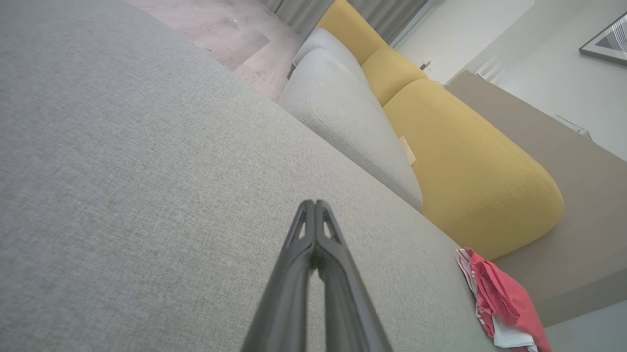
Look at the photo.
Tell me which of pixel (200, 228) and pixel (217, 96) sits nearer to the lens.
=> Pixel (200, 228)
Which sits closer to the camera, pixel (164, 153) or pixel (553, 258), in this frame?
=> Pixel (164, 153)
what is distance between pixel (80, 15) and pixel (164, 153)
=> About 21 centimeters
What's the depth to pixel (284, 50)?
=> About 222 centimeters
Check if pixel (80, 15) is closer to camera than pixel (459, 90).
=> Yes
